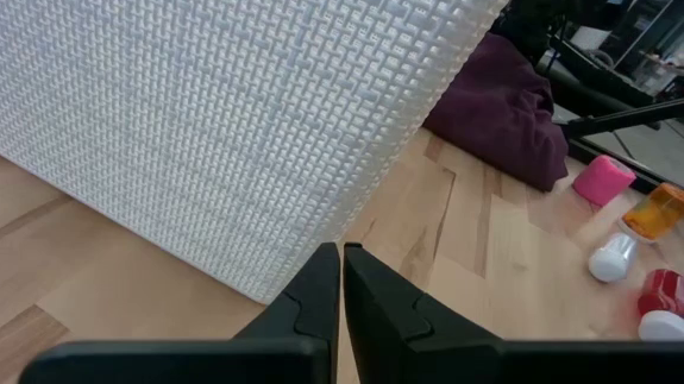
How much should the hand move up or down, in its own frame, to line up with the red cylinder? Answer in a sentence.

Nudge it 4.5 inches down.

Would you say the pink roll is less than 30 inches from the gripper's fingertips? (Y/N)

Y

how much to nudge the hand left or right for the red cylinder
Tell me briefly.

Looks like 10.0 inches right.

